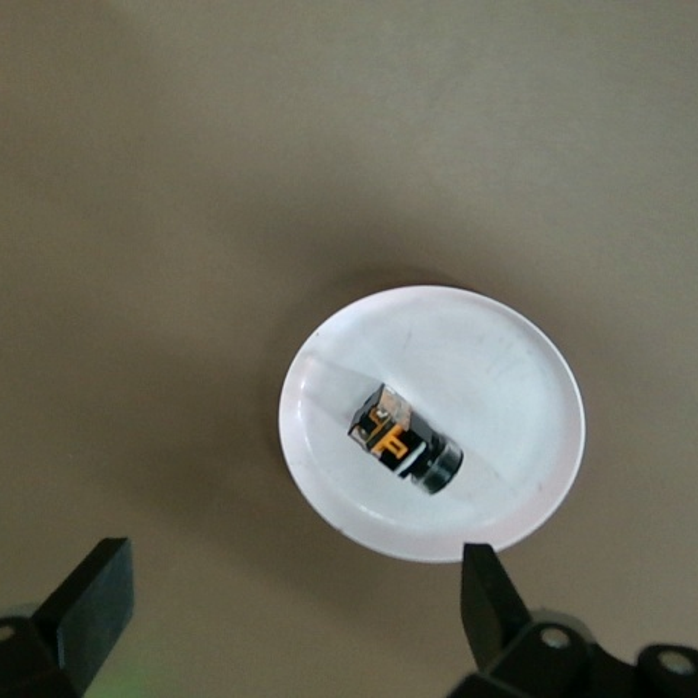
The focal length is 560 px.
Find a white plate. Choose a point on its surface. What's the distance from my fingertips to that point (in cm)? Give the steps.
Where the fingertips would meet: at (302, 556), depth ≈ 16.4 cm
White plate: at (467, 359), depth ≈ 34.4 cm
Forward = object depth − fingertip depth = 34.4 − 16.4 = 18.0 cm
Right of the fingertips ≈ 8.9 cm
Down from the fingertips ≈ -5.5 cm
Straight-line distance = √(forward² + right² + down²) = √(18.0² + 8.9² + (-5.5)²) = 20.8 cm
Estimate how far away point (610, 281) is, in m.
0.317
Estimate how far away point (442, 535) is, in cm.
37.7
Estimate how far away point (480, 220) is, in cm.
32.0
